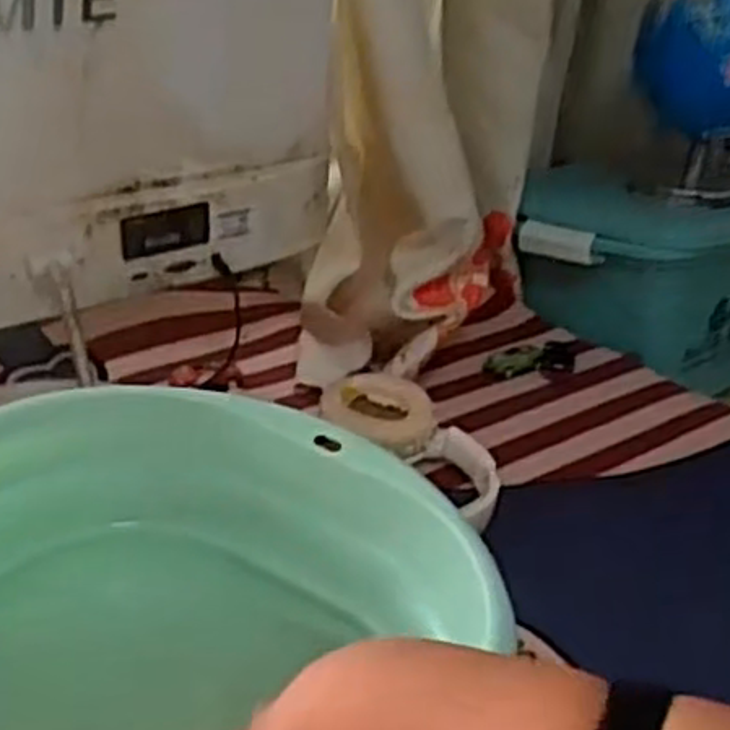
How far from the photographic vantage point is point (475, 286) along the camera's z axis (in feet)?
3.173

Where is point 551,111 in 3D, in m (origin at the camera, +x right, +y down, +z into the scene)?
(0.210, -0.284, 1.226)

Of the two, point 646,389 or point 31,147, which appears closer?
point 31,147

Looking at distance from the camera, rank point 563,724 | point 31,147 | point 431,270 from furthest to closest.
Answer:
point 431,270, point 31,147, point 563,724

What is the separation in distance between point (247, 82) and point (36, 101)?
16.7 centimetres

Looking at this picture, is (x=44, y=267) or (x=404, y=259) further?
(x=404, y=259)

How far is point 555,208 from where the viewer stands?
1.190 meters

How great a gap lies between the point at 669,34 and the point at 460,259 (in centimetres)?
34.3

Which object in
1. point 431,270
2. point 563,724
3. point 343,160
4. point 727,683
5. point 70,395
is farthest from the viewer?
point 343,160

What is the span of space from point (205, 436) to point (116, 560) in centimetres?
8.4

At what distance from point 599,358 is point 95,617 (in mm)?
594

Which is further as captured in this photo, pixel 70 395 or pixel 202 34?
pixel 202 34

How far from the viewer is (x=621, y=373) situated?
3.290 ft

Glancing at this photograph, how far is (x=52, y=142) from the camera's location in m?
0.802

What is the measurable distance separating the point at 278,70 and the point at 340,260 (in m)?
0.179

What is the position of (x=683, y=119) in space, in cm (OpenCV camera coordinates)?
(31.8, -24.4, 108.9)

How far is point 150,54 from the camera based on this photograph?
81.4 cm

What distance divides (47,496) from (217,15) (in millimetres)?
423

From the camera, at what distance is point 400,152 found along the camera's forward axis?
35.76 inches

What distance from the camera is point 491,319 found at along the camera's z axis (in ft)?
3.641

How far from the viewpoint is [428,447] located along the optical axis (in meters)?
0.831

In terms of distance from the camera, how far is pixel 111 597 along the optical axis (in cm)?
58.0

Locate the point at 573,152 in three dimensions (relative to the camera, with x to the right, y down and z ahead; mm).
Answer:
(272, -278, 1425)
